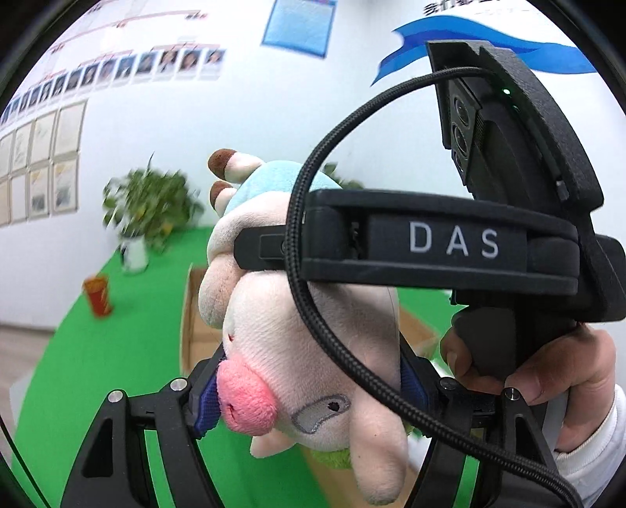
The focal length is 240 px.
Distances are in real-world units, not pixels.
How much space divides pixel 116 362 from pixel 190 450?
16.57 inches

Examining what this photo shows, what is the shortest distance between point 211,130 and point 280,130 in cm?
36.8

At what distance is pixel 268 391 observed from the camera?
0.232 ft

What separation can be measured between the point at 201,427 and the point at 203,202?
1.278m

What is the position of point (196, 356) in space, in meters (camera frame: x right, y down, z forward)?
(-0.203, 0.154, 0.365)

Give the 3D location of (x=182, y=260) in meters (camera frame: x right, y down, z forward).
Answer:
(-0.463, -0.030, 0.760)

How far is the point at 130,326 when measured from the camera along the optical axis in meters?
0.393

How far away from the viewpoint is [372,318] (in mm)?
82

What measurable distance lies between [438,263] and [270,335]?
0.054 meters

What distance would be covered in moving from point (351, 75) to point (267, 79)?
523mm

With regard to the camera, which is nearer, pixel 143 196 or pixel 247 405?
pixel 247 405

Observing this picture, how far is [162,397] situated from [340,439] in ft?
0.220

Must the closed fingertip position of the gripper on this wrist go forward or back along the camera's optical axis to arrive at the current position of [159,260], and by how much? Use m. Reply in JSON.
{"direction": "forward", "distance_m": 0.597}

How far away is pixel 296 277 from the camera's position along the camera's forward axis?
0.063 m

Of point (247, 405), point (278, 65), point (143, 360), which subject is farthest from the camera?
point (278, 65)

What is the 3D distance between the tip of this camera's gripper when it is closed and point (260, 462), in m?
0.229

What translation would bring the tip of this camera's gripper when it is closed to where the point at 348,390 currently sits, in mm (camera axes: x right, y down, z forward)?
(12, 6, -57)

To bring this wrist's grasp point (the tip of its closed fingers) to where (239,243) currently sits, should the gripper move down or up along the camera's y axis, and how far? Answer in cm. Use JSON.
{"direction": "up", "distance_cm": 4.5}

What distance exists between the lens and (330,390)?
0.073 meters

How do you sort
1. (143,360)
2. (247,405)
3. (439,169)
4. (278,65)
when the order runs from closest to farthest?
1. (247,405)
2. (143,360)
3. (439,169)
4. (278,65)

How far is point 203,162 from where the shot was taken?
3.459ft

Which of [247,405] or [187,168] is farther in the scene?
[187,168]

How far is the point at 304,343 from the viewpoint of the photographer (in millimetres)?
73

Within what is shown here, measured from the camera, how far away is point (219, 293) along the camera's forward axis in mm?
105

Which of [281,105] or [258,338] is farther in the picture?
[281,105]

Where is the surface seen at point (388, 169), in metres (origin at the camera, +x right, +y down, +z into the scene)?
(0.365, -0.483, 1.058)

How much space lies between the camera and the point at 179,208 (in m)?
0.909
